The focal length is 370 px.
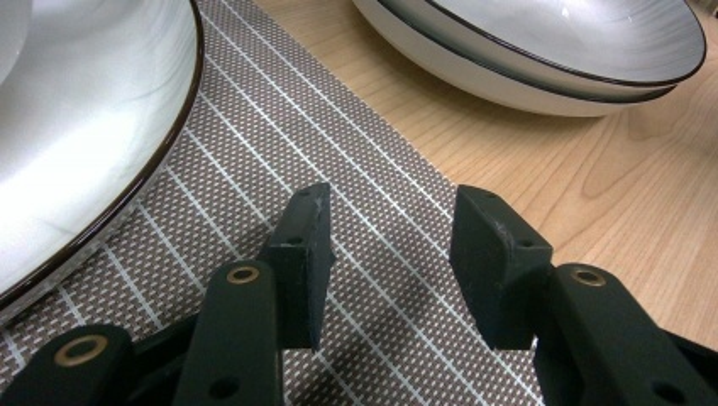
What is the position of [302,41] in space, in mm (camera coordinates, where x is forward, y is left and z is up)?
(161, 25, 71)

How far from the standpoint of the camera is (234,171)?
11.9 cm

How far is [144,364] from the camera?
0.061 meters

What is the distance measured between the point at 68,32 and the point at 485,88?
0.479ft

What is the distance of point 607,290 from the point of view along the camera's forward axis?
0.209 ft

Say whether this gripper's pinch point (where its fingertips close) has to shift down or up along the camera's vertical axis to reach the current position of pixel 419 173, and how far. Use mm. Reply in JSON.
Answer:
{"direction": "up", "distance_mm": 19}

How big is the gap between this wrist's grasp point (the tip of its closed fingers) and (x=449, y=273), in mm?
25

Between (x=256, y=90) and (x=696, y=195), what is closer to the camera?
(x=256, y=90)

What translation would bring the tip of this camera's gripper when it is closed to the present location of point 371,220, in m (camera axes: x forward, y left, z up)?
(0.008, 0.005, 0.002)

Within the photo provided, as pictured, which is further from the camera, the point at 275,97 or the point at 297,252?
the point at 275,97

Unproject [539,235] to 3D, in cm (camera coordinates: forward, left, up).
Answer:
(7.5, -3.7, -0.7)

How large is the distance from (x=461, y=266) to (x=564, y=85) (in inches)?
3.01

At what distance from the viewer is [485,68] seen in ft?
0.411

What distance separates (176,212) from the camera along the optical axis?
0.108 metres

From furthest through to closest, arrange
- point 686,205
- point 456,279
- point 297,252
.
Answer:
point 686,205 → point 456,279 → point 297,252

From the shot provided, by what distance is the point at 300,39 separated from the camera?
0.162m

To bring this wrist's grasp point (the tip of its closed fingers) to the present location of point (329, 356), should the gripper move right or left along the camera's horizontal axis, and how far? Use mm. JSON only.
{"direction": "left", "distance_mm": 17}

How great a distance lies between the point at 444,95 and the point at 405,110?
24 mm

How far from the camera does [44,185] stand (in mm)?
95

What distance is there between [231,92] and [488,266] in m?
0.110

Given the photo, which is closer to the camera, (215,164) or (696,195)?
(215,164)

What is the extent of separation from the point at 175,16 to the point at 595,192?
170 millimetres

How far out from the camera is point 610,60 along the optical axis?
18.5 cm

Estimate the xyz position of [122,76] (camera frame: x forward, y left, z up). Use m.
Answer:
(0.116, 0.075, 0.040)

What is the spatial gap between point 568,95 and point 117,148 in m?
0.145

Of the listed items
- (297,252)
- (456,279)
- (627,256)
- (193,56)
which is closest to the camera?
(297,252)

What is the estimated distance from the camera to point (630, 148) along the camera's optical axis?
0.577 feet
